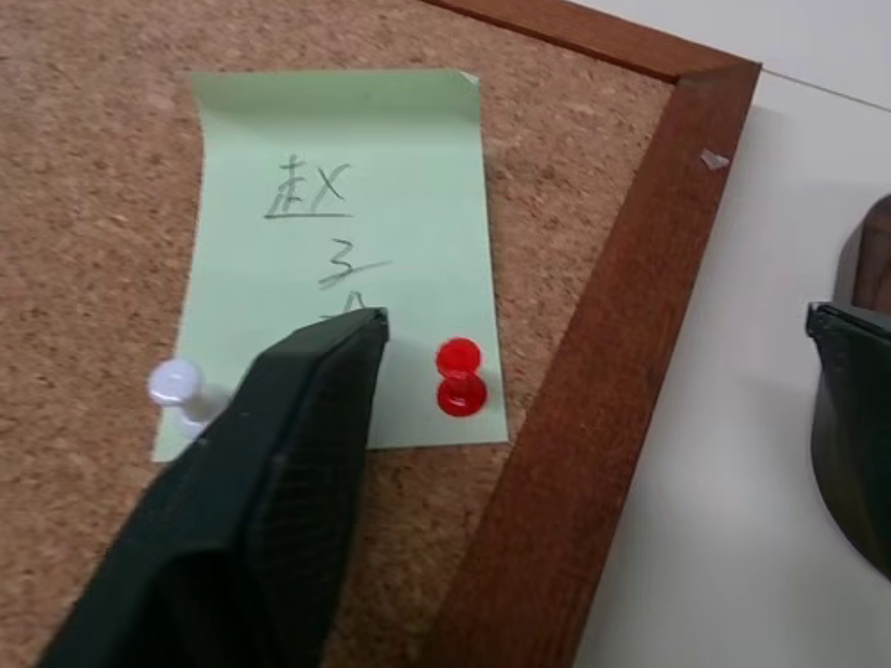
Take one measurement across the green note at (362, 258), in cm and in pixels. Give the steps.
Real size: about 5.0 cm
Edges: (193, 261), (489, 257)
Apparent size = sqrt((489 - 193)^2 + (261 - 257)^2) = 296 px
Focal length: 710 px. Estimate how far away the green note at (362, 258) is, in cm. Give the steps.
Depth = focal length * real size / apparent size = 710 * 5.0 / 296 = 12.0 cm
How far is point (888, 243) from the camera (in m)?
0.14
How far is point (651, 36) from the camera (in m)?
0.17
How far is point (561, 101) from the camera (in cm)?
15.7
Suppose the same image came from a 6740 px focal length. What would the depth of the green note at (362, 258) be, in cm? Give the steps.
Depth = focal length * real size / apparent size = 6740 * 5.0 / 296 = 113.9 cm
